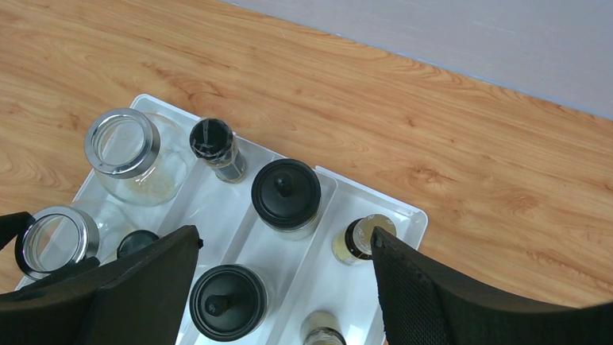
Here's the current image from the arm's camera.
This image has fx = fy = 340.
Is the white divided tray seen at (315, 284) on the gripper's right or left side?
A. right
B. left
A

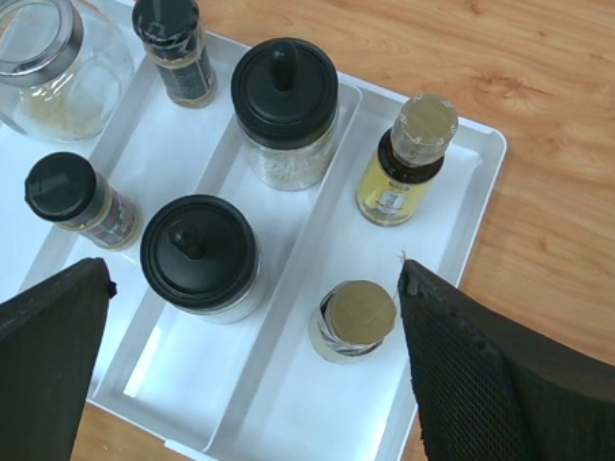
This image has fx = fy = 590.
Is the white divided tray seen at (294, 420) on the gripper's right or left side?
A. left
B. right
B

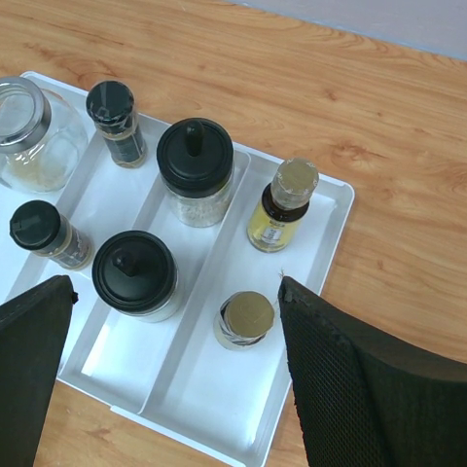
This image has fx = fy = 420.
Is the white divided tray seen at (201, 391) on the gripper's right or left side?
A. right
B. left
A

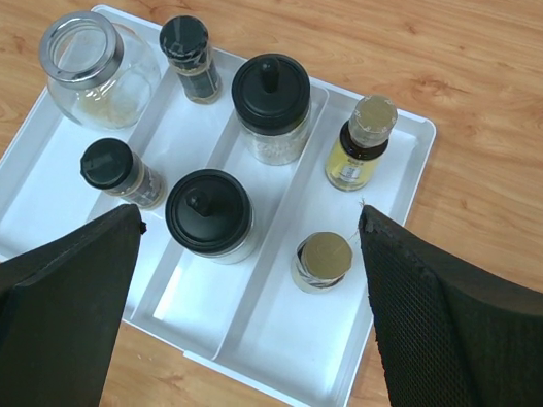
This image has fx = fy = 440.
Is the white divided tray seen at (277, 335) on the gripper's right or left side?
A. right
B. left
A

